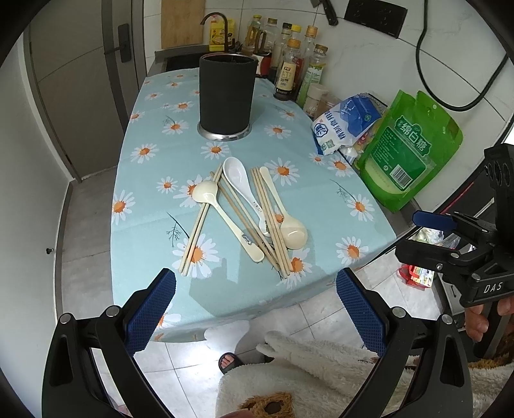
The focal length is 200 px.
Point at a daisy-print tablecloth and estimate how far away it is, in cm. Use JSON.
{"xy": [154, 206], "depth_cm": 27.6}
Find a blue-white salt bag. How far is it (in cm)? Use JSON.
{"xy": [345, 125], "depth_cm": 37.7}
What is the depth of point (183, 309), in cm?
20.6
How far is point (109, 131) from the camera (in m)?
1.105
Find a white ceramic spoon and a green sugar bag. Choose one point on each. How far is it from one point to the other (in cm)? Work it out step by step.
White ceramic spoon: at (239, 183), depth ~ 30.9 cm
Green sugar bag: at (408, 151), depth ~ 26.8 cm
Difference across the image ~ 30.7 cm
Depth difference = 30.9 - 26.8 = 4.1 cm
Straight-line distance = sqrt(difference across the image**2 + depth difference**2) = sqrt(30.7**2 + 4.1**2) = 31.0 cm
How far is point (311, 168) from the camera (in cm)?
36.9
